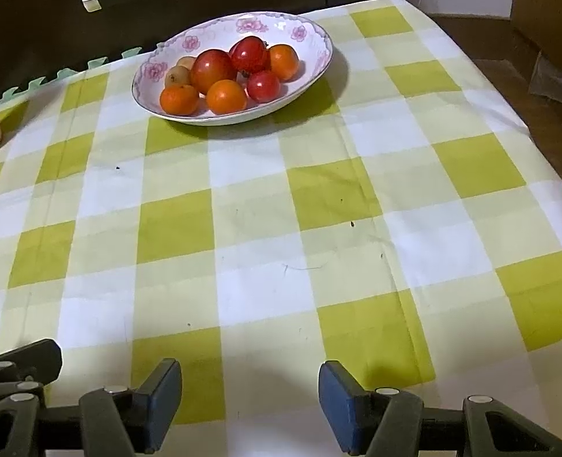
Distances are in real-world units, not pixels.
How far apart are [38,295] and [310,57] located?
308 mm

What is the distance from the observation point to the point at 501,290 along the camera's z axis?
0.761ft

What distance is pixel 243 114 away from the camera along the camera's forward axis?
0.312m

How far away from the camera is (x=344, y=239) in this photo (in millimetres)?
272

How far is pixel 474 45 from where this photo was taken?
0.899 metres

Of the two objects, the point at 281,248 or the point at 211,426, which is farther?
the point at 281,248

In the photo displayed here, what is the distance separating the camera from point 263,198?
30.3 centimetres

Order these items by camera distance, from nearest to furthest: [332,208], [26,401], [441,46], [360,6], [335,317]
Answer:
[26,401] < [335,317] < [332,208] < [441,46] < [360,6]

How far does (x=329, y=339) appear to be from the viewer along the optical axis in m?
0.231

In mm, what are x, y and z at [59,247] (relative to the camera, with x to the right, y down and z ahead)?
(-170, 12, 301)

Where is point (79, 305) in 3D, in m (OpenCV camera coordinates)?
(-0.136, 0.050, 0.266)

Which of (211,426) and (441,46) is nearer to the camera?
(211,426)

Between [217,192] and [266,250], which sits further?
[217,192]

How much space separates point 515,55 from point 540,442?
3.510 feet

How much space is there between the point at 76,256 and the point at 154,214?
67 mm

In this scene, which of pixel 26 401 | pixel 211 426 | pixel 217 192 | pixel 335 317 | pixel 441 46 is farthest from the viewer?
pixel 441 46

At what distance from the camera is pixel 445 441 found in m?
0.083

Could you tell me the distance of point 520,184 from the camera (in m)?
0.277

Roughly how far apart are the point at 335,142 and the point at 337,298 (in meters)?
0.134

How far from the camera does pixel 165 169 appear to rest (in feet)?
1.106

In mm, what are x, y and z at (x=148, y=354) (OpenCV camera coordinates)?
(-78, 74, 239)

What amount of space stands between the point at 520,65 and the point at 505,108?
2.324 feet

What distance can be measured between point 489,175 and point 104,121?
35.1 centimetres
